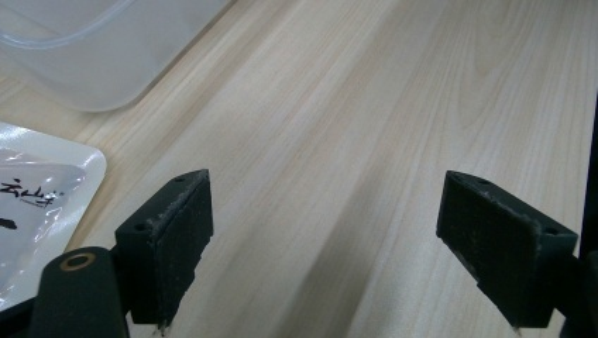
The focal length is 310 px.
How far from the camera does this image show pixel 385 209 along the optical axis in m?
0.140

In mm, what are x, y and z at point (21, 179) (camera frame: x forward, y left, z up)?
(116, 106, -4)

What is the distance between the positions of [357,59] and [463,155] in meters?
0.078

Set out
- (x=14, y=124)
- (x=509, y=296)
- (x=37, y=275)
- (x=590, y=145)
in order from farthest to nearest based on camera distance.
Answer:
(x=590, y=145), (x=14, y=124), (x=37, y=275), (x=509, y=296)

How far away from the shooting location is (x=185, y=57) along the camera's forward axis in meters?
0.163

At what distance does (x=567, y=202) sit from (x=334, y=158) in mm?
120

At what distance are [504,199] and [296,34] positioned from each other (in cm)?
14.9

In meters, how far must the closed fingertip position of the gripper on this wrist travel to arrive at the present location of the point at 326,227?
0.027

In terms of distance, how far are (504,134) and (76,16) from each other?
0.240 metres

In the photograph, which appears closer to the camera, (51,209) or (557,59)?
(51,209)

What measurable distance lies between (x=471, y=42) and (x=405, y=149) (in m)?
0.098

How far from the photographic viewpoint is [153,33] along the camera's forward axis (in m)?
0.126

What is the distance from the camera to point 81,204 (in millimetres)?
121

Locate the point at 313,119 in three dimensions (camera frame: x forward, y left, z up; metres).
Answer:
(0.156, -0.007, 0.026)

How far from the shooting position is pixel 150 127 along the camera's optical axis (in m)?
0.144

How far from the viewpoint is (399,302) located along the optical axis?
0.124 meters

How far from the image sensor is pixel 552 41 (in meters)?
0.202

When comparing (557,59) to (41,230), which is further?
(557,59)

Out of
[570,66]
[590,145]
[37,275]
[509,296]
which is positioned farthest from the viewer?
[570,66]

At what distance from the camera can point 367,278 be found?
0.416 ft

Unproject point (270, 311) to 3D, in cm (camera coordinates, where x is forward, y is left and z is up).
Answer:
(11.8, 1.1, -5.5)

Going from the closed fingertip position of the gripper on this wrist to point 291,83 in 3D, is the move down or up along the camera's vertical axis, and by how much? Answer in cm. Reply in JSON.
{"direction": "up", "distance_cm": 5.3}

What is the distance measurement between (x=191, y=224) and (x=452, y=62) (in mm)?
178

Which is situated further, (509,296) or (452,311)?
(452,311)

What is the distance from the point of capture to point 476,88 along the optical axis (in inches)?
6.98

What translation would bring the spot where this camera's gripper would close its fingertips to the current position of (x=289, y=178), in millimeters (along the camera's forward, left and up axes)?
(28, 14, 3)

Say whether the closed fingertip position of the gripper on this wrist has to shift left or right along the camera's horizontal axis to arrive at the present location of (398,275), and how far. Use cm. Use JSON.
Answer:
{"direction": "right", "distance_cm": 3.2}
